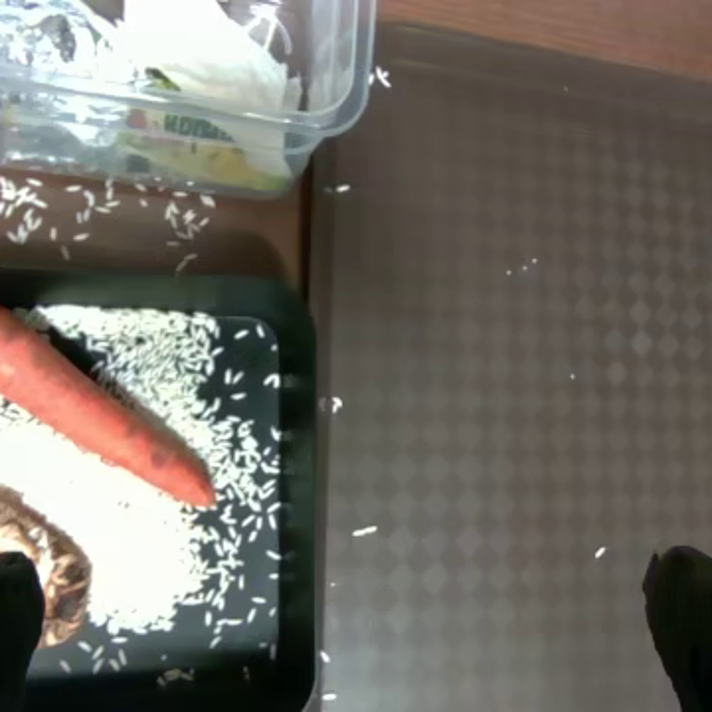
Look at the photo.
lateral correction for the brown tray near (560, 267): right
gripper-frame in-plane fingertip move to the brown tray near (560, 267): right: 11.8cm, down: 4.0cm
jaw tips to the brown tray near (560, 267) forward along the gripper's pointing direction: 27.0cm
